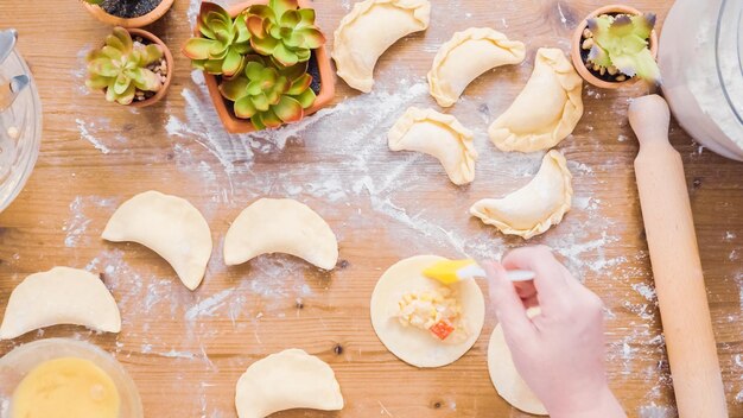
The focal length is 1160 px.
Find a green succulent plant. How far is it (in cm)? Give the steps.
Location: (270, 93)
Edges: (220, 90), (313, 93)
Size in the image = √((313 - 220)² + (93 - 90)²) = 93 px
Real size ≈ 8.5 cm
Distance from the camera = focal length × real size / size in the image = 1160 × 8.5 / 93 = 106.0 cm
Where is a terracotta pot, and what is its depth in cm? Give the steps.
Location: (166, 61)
Edges: (151, 33), (156, 102)
Size in the image = √((156 - 151)² + (102 - 33)²) = 69 px
Real size ≈ 6.6 cm
Distance from the camera = focal length × real size / size in the image = 1160 × 6.6 / 69 = 111.0 cm
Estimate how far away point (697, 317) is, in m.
1.08
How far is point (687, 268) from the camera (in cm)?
108.8
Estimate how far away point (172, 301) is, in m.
1.13
